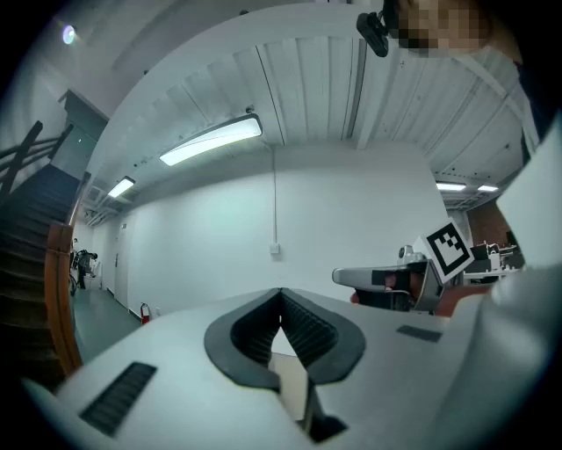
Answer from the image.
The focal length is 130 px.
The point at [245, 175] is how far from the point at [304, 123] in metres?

0.93 m

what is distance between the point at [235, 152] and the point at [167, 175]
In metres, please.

1.50 m

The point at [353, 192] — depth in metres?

1.23 m

